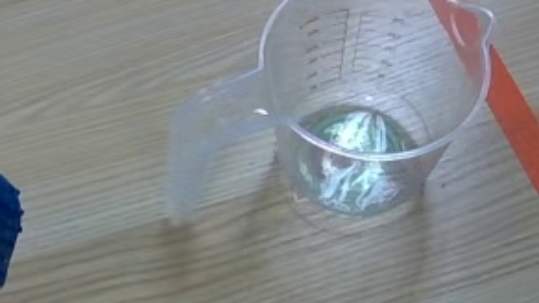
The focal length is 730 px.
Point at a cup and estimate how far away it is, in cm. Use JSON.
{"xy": [368, 78], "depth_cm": 37.3}
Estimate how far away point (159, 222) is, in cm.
35.8
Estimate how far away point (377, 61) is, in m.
0.360
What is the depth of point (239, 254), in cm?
34.9
